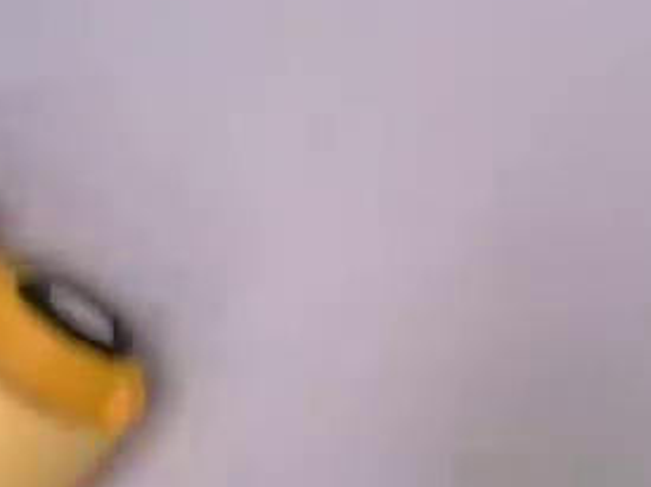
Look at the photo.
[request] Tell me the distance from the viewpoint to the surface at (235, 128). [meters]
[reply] 0.215m
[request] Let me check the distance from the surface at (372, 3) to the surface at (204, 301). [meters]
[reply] 0.077m
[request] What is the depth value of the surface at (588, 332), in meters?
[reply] 0.197m
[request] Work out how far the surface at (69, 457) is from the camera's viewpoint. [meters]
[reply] 0.191m
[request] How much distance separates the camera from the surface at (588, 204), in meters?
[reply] 0.199m
